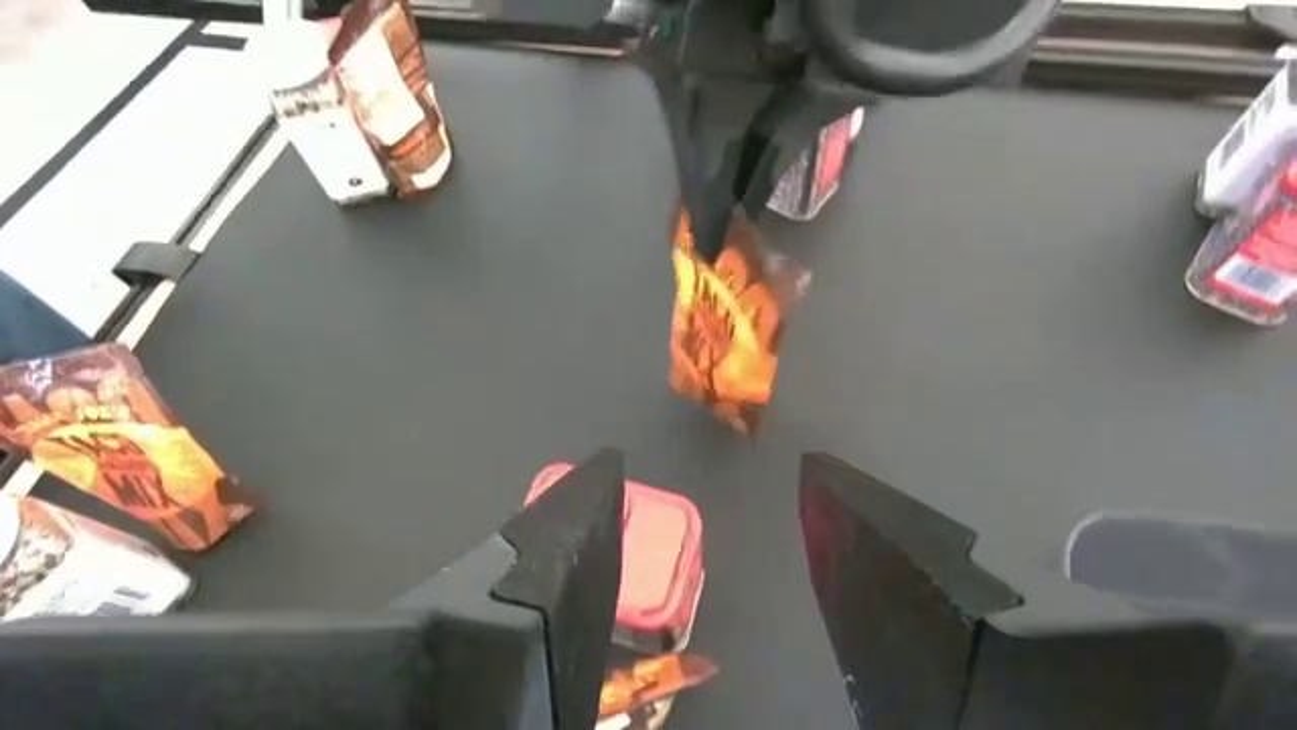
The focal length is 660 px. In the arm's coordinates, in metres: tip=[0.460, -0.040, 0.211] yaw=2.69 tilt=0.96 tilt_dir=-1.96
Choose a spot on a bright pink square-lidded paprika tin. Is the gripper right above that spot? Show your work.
Bright pink square-lidded paprika tin: pixel (659, 595)
Where the gripper would land: (718, 690)
Gap right in the picture: about -0.019 m
Gap up in the picture: about 0.018 m
Picture right, in the arm's axes = (cos(yaw), sin(yaw)) = (cos(2.69), sin(2.69)) = (-0.900, 0.436)
Picture up, in the arm's axes = (-sin(yaw), cos(yaw)) = (-0.436, -0.900)
Move = gap right * picture right + gap up * picture up = -0.019 * (-0.900, 0.436) + 0.018 * (-0.436, -0.900) = (0.009, -0.024) m
Goal = tip + move = (0.460, -0.040) + (0.009, -0.024) = (0.469, -0.064) m
Length of the move = sqrt(0.009^2 + (-0.024)^2) = 0.026 m
Lined up (within 0.02 m)? 0.026 >= 0.02, so no
